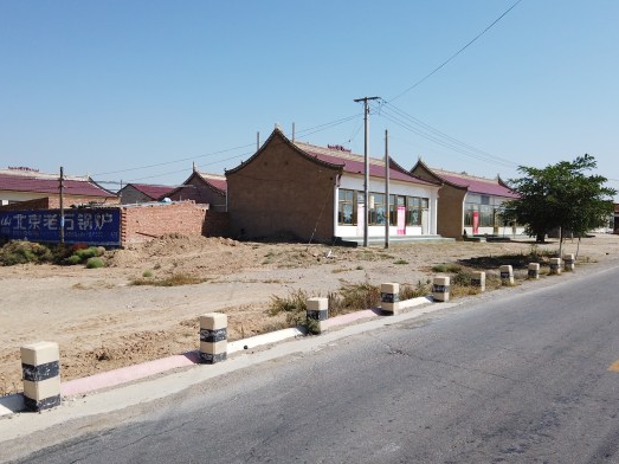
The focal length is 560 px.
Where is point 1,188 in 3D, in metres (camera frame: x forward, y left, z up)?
(40.99, 23.13, 3.25)

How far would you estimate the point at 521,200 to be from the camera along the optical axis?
25.1 meters

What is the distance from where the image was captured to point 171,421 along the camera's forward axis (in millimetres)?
5210

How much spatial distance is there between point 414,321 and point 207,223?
25.4 metres

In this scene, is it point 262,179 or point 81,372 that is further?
point 262,179

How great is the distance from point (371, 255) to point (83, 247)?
13989mm

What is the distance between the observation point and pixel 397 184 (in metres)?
38.5

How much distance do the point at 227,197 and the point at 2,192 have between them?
715 inches

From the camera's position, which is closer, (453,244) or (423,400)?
(423,400)

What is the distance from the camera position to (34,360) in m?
5.37

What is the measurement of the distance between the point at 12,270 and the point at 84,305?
12.2 metres

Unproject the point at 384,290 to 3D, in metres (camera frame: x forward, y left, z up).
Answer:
(11.44, -1.49, -1.18)

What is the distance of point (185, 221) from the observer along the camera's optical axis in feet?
105

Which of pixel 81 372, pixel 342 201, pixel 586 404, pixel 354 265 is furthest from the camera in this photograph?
pixel 342 201

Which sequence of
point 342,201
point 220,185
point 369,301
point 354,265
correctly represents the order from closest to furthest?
point 369,301 < point 354,265 < point 342,201 < point 220,185

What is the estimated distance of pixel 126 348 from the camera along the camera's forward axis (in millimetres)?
8151

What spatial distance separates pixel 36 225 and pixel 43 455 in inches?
1180

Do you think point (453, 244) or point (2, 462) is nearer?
point (2, 462)

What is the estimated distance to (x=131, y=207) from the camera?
28.3 metres

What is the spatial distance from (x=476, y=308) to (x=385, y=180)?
940 inches

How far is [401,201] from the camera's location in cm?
3938

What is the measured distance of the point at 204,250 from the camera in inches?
1120

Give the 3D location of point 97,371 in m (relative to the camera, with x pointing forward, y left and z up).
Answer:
(7.02, 2.70, -1.77)
